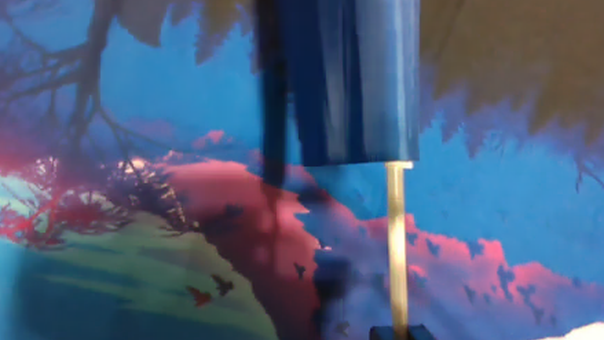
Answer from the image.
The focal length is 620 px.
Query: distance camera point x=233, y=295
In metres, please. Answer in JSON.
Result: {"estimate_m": 0.473}
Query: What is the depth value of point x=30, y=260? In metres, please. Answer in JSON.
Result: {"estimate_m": 0.449}
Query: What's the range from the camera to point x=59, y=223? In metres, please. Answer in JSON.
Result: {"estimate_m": 0.448}
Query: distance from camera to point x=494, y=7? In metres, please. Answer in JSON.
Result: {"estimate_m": 0.466}
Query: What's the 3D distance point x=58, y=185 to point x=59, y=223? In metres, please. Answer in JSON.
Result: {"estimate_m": 0.028}
